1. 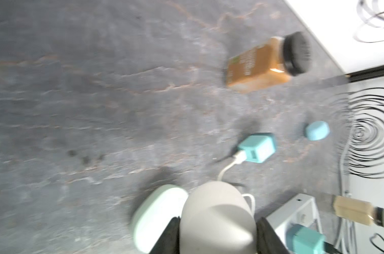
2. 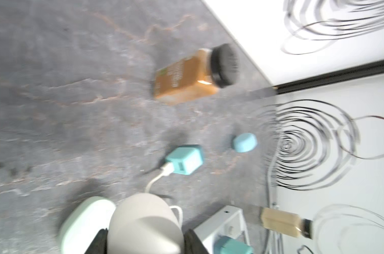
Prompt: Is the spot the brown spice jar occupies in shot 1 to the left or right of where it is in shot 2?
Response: Right

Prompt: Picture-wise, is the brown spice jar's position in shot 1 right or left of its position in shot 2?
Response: Right

